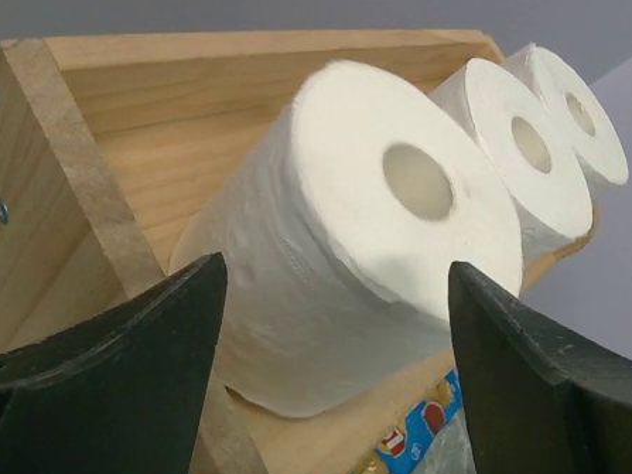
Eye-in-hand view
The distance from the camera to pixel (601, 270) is 84.2 centimeters.
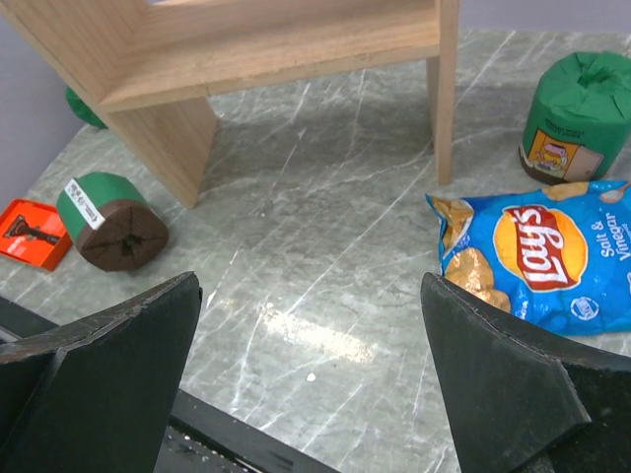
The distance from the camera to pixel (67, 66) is 39.6 centimeters.
